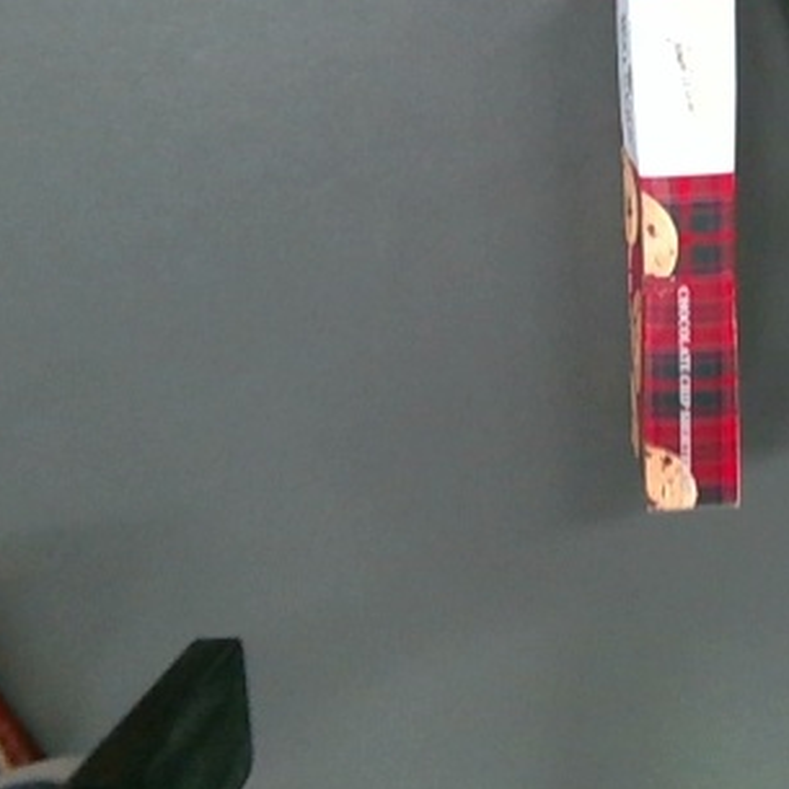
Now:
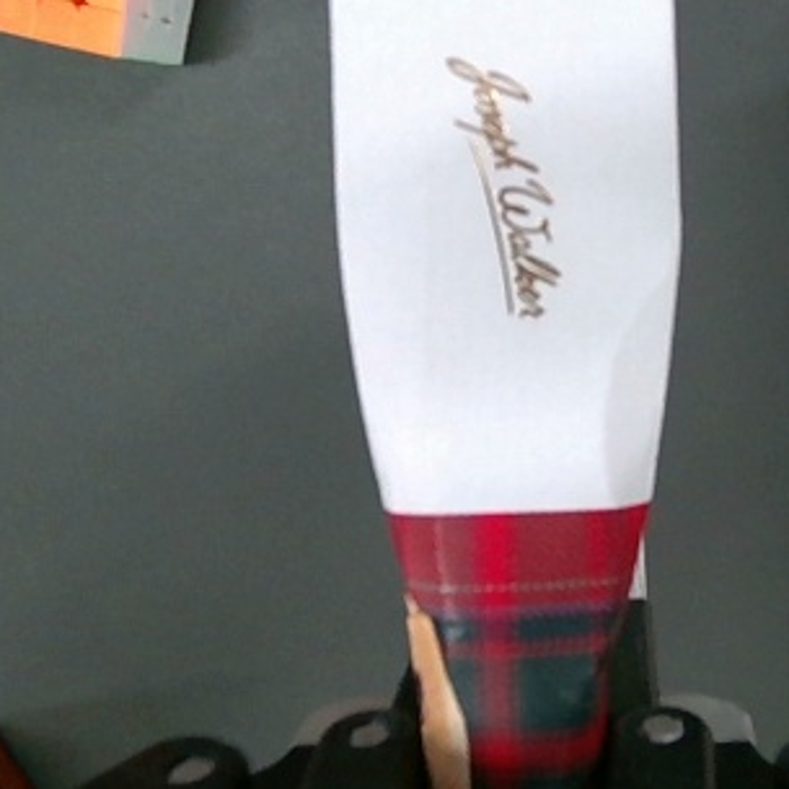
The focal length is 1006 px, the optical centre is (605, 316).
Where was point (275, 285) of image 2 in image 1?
[204, 98]
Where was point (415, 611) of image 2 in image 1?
moved
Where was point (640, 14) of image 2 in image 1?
moved
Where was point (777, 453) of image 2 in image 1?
hidden
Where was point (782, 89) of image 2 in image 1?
out of view
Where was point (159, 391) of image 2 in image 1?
[79, 210]
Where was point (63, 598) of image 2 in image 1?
out of view
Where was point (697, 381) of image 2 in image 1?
hidden
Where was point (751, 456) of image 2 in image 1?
hidden
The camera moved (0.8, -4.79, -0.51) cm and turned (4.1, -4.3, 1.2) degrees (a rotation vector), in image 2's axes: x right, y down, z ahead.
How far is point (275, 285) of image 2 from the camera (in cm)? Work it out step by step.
In image 1: (204, 98)
Lens distortion: small
Without the rotation = (204, 98) rotated by (-4.1, 4.3, -1.2) degrees = (290, 184)
Shift in y = 184 − 285 = -101 px
Pixels from centre = 184 − 316 = -132 px
Depth = (focal length × move down − pixels from centre × move ahead) / shift = (1006 × (-4.79) − (-132) × (-0.51)) / (-101) = (-4818.74 − 67.32) / (-101) = -4886.06 / (-101) = 48.4 cm
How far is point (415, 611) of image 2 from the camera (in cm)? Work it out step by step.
In image 1: it moved, so can't triangulate
Depth ≈ 11.5 cm
